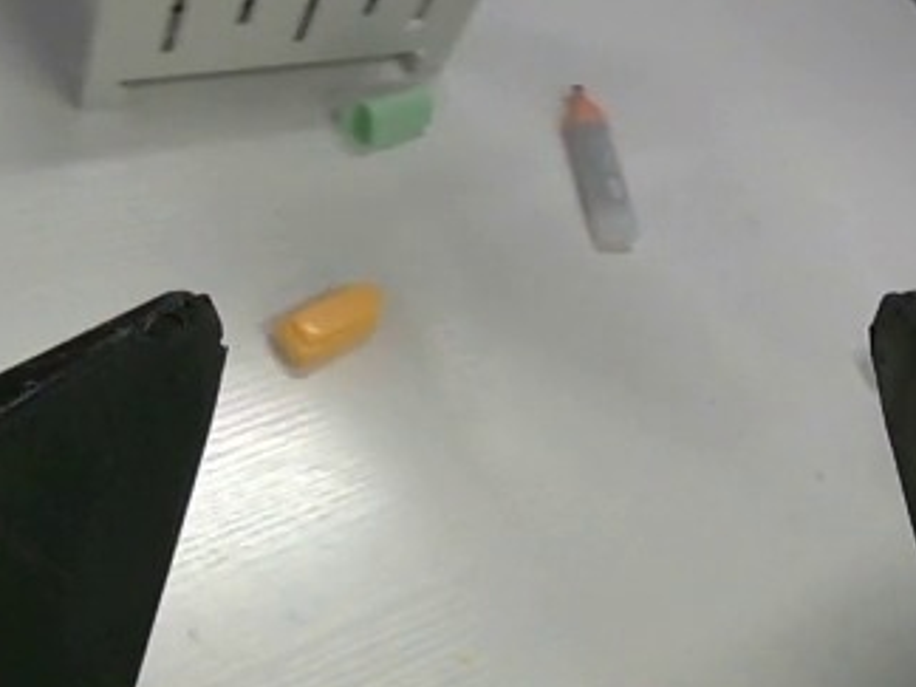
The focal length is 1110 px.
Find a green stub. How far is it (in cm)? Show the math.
Pixel: (383, 120)
Endpoints: (346, 130), (431, 109)
Apparent span = √((431 − 346)² + (130 − 109)²) = 88 px
True span ≈ 4.3 cm
Depth = focal length × true span ÷ apparent span = 1110 × 4.3 ÷ 88 = 54.2 cm
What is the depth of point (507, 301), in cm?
52.5
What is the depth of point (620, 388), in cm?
52.5
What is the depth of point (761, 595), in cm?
49.4
